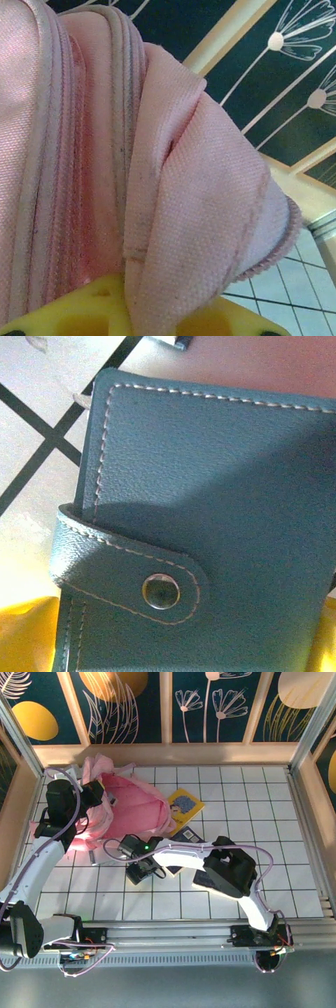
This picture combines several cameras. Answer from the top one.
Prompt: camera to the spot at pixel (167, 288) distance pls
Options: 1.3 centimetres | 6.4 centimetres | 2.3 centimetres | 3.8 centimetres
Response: 6.4 centimetres

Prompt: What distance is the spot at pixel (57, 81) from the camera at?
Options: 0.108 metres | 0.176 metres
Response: 0.108 metres

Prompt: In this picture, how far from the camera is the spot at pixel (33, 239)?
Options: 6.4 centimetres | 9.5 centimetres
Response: 9.5 centimetres

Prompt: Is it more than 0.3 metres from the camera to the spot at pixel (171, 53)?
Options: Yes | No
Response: Yes

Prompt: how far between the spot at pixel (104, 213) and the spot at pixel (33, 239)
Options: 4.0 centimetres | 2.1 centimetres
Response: 2.1 centimetres

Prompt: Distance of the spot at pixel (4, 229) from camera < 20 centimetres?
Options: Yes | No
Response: Yes

